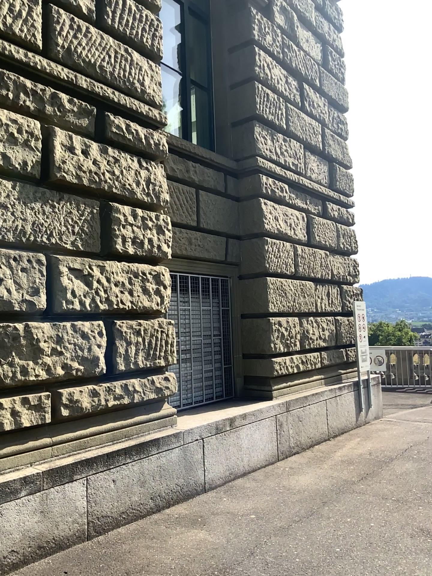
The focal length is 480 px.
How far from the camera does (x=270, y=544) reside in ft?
11.0

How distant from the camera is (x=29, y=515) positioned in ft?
10.2

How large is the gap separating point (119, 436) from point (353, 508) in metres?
2.04

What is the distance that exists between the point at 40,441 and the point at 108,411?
0.61m

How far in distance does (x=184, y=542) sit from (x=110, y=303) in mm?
1881

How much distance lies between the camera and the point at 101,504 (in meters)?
3.56

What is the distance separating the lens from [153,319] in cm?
435

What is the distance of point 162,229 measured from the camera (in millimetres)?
4547

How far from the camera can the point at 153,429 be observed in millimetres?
4238

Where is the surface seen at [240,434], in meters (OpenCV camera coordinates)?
(0.27, 1.58, 4.95)

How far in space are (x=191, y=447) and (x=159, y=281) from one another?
5.10 feet

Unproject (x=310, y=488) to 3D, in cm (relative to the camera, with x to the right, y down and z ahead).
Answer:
(90, 196, 454)

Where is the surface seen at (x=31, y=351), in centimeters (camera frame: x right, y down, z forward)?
(-131, 49, 341)

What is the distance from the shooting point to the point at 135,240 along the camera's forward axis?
427 centimetres

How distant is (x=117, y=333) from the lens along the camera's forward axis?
13.2ft

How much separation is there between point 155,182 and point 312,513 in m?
3.22

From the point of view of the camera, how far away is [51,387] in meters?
3.50
